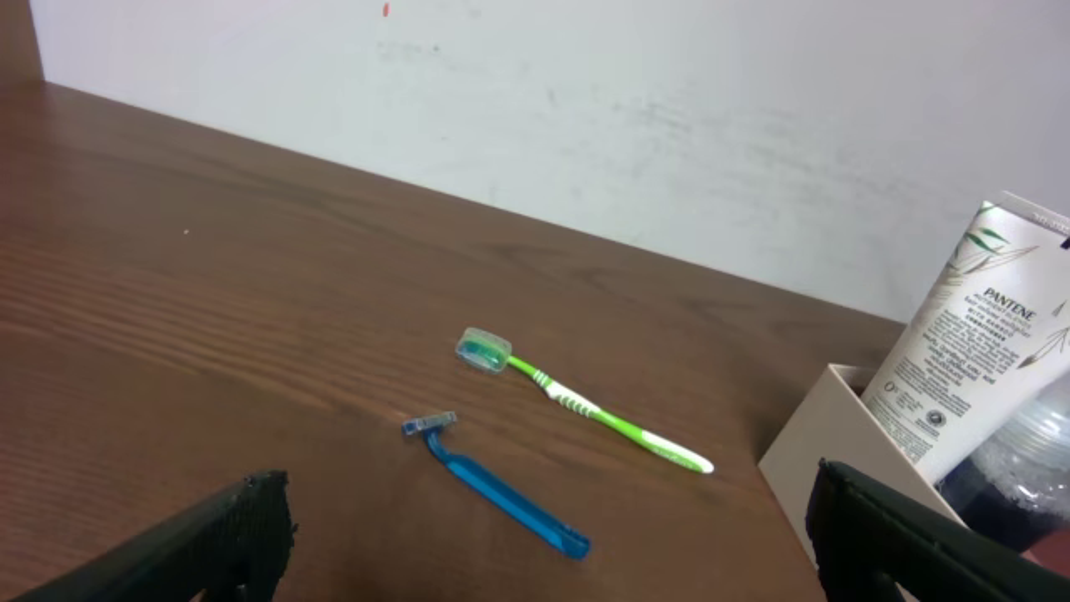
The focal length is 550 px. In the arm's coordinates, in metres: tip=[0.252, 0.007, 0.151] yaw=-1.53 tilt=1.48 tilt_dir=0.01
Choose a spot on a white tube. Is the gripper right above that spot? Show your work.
White tube: at (978, 353)
Going straight down, the gripper lands: below the image
Error right in the image ≈ 0.207 m
Error up in the image ≈ 0.130 m
Image right, in the arm's axes = (cos(yaw), sin(yaw)) = (cos(-1.53), sin(-1.53)) = (0.041, -0.999)
Image up, in the arm's axes = (-sin(yaw), cos(yaw)) = (0.999, 0.041)
Move = error right × image right + error up × image up = 0.207 × (0.041, -0.999) + 0.130 × (0.999, 0.041) = (0.138, -0.201) m
New position = tip + move = (0.252, 0.007) + (0.138, -0.201) = (0.390, -0.194) m
Distance to move = √(0.138² + (-0.201)²) = 0.244 m
Lined up (within 0.02 m)? 0.244 ≥ 0.02, so no
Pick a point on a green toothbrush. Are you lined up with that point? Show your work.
Green toothbrush: at (485, 350)
Going straight down, the gripper lands: below the image
Error right in the image ≈ 0.007 m
Error up in the image ≈ 0.239 m
Image right, in the arm's axes = (cos(yaw), sin(yaw)) = (cos(-1.53), sin(-1.53)) = (0.041, -0.999)
Image up, in the arm's axes = (-sin(yaw), cos(yaw)) = (0.999, 0.041)
Move = error right × image right + error up × image up = 0.007 × (0.041, -0.999) + 0.239 × (0.999, 0.041) = (0.239, 0.003) m
New position = tip + move = (0.252, 0.007) + (0.239, 0.003) = (0.491, 0.010) m
Distance to move = √(0.239² + 0.003²) = 0.239 m
Lined up (within 0.02 m)? 0.239 ≥ 0.02, so no
